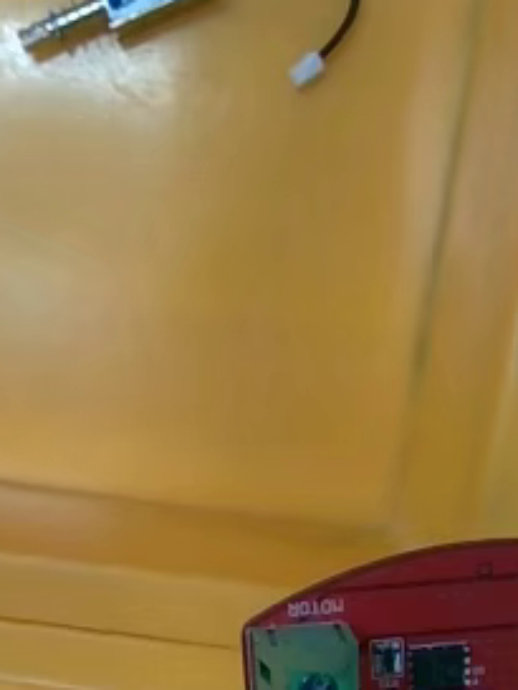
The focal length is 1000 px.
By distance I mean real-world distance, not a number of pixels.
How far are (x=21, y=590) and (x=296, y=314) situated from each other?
111 millimetres

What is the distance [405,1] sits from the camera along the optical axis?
28.1 cm

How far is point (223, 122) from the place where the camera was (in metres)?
0.279

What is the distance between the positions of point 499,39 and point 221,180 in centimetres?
7.9

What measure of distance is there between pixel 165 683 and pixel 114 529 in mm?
48

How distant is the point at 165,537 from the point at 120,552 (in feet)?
0.079

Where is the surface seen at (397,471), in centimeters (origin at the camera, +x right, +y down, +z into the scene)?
(3.9, 3.6, 28.3)

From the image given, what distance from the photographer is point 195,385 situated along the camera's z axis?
28.0 cm

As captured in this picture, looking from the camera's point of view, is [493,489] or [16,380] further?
[16,380]

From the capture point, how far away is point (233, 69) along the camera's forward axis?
0.279 meters

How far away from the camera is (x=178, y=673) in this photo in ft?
0.706

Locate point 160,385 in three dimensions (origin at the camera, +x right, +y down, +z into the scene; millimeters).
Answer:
(-28, 12, 279)

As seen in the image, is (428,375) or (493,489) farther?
(428,375)

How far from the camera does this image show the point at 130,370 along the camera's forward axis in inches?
10.98

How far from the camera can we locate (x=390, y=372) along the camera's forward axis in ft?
0.927

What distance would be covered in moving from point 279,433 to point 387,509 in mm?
38

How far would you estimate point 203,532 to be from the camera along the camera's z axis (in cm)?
26.2

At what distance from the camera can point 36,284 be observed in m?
0.277

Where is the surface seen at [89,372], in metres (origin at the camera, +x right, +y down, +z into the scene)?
(-0.047, 0.008, 0.278)

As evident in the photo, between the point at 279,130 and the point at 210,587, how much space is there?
0.424ft
